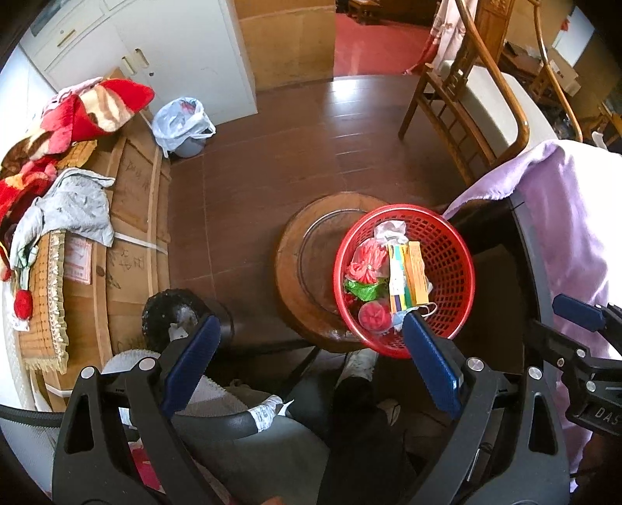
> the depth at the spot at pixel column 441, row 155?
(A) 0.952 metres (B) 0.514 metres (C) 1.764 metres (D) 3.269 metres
A
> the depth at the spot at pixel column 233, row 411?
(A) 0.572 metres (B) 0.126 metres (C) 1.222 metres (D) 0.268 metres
D
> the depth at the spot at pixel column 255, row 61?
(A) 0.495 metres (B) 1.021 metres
B
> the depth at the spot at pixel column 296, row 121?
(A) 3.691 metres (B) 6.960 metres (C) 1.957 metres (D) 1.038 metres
D
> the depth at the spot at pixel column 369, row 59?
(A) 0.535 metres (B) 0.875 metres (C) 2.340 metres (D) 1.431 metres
D
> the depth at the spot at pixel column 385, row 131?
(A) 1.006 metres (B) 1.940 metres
A
